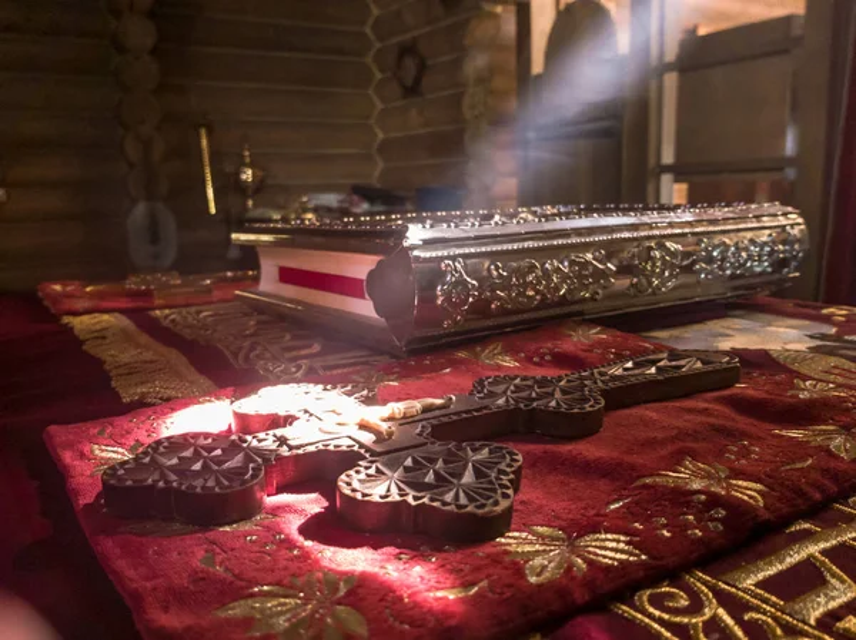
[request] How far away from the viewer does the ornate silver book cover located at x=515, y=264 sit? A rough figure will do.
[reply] 0.60 m
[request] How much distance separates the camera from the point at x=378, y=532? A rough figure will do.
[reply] 0.41 m
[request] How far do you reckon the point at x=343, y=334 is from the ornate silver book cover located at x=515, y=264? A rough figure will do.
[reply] 0.12 m
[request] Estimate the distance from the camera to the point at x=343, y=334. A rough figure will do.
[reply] 0.64 m
